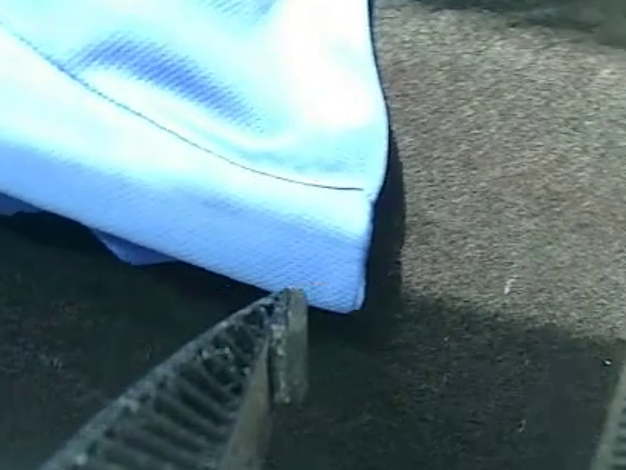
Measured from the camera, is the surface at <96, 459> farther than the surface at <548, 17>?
No
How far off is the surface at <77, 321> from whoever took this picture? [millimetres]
236
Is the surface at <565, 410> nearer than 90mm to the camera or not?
No
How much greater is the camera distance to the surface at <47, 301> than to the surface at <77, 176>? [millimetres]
37
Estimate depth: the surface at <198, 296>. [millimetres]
230
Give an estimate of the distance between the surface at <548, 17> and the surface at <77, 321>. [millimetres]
176
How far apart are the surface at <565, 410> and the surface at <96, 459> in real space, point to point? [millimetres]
178
